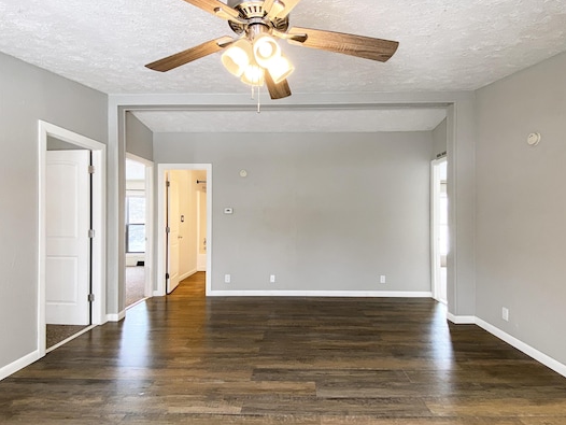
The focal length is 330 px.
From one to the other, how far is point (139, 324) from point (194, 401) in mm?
1936

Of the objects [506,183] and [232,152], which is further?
[232,152]

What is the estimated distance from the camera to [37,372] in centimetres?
266

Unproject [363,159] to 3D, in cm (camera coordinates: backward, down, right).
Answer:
(-510, -82, 125)

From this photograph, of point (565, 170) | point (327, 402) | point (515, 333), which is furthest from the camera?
point (515, 333)

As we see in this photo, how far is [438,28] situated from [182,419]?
3146 millimetres

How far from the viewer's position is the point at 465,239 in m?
3.76

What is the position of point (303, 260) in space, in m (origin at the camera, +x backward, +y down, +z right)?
(-5.11, 0.77, 0.33)

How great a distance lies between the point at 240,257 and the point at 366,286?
2.02 metres

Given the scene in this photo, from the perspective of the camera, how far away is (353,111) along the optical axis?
450 centimetres

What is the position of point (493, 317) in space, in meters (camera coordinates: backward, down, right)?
(-3.45, 1.14, 2.26)

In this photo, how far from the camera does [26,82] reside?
285 centimetres

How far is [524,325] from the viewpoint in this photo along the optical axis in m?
2.99

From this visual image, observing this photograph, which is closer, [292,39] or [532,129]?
[292,39]

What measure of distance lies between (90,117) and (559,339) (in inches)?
195

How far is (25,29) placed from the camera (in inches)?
92.6

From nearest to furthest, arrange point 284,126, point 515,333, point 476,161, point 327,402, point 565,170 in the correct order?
1. point 327,402
2. point 565,170
3. point 515,333
4. point 476,161
5. point 284,126

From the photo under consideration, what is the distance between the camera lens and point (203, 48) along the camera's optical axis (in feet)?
6.06

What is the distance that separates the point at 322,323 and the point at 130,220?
7.56 m

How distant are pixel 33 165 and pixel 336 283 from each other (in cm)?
401

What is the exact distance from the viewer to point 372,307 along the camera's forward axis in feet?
14.8

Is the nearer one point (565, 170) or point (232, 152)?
point (565, 170)

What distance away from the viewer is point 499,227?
3352 mm
